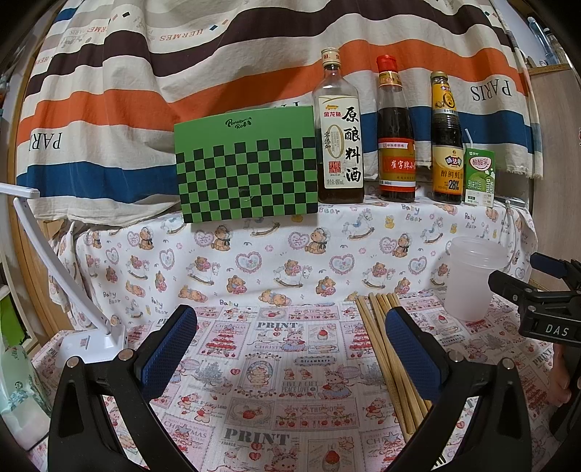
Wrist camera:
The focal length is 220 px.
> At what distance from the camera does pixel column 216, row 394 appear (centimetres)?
17.2 cm
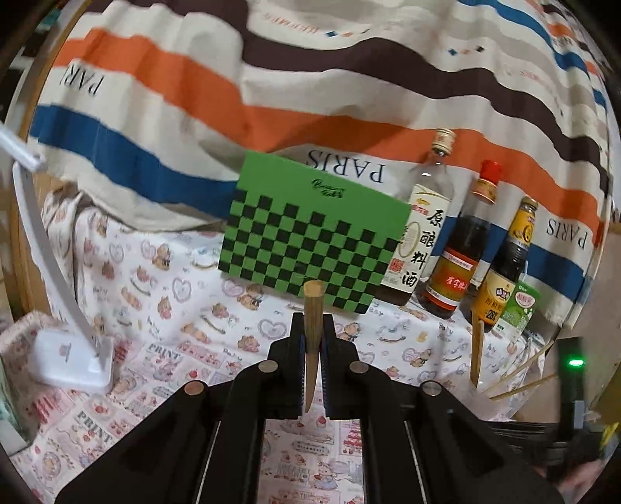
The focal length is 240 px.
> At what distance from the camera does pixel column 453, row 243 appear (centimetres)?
30.6 cm
